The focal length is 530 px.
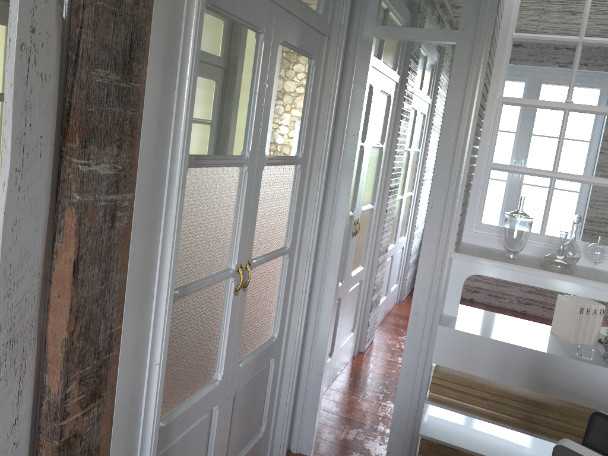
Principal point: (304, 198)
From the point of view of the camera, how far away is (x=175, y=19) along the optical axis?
4.21 feet

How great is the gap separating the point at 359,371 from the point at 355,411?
0.56 m

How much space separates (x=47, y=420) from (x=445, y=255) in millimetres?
1742

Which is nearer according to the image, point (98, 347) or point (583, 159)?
point (98, 347)

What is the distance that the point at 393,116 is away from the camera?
3.83m

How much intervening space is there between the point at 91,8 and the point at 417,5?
174 centimetres

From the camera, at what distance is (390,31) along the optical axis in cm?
242

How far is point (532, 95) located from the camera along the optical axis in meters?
2.55

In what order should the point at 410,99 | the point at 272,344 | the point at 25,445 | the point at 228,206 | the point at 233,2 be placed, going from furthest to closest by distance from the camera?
1. the point at 410,99
2. the point at 272,344
3. the point at 228,206
4. the point at 233,2
5. the point at 25,445

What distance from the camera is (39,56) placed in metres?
1.00

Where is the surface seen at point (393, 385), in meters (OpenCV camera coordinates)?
(0.63, 1.30, 3.67)

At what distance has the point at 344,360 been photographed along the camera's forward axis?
3.78 meters

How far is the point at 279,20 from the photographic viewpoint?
6.25 ft

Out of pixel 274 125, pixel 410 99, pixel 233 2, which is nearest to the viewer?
pixel 233 2

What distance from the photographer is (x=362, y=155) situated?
328 cm

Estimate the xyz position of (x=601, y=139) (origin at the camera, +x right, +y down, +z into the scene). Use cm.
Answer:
(139, -27, 246)

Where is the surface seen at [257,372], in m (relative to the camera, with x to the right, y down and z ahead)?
(-0.20, 0.77, 2.33)

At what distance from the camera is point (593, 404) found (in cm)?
223

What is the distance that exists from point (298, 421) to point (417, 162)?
10.4 ft

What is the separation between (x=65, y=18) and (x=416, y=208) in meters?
4.75

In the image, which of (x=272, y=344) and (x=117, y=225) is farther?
(x=272, y=344)

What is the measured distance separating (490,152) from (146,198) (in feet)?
6.15
